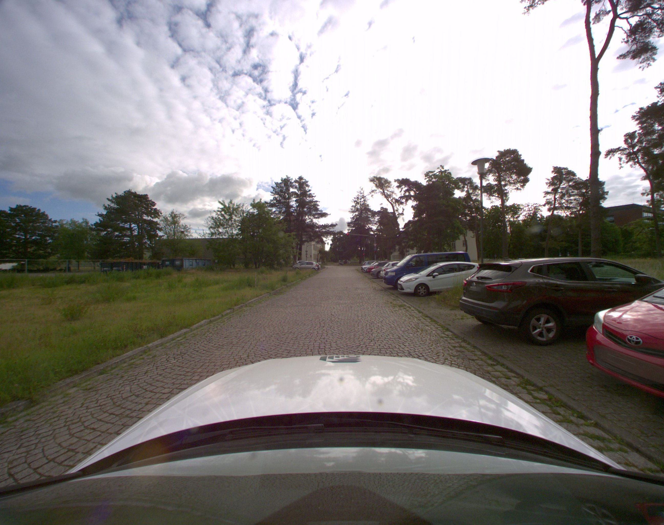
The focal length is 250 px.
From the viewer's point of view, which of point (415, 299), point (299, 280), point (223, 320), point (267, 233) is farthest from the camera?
point (267, 233)

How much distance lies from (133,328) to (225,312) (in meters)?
2.83

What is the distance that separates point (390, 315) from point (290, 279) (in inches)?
493

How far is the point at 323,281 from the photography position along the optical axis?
62.0ft

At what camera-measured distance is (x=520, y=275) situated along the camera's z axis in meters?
4.73

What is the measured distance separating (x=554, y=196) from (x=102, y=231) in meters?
99.9

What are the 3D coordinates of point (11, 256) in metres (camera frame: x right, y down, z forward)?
(-82.77, -1.13, 63.17)

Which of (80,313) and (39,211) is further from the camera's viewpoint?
(39,211)

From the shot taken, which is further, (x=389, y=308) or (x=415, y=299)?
(x=415, y=299)

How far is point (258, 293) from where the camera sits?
38.3ft

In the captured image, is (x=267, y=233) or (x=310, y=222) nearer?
(x=267, y=233)

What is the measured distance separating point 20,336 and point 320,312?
661 centimetres

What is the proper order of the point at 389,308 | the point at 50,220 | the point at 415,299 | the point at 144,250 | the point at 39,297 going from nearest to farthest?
the point at 389,308 → the point at 415,299 → the point at 39,297 → the point at 144,250 → the point at 50,220

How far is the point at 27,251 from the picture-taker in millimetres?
63808

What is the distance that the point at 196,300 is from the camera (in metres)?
9.66

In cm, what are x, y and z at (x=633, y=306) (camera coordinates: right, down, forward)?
(377, 57, 316)

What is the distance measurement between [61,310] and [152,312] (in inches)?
136

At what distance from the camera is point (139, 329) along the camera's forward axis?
5154mm

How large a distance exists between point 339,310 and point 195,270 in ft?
84.7

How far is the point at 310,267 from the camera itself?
36.7m

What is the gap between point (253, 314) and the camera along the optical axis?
24.5ft

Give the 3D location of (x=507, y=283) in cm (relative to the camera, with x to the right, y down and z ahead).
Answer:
(322, 42, 468)

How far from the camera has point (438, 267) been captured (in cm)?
1116
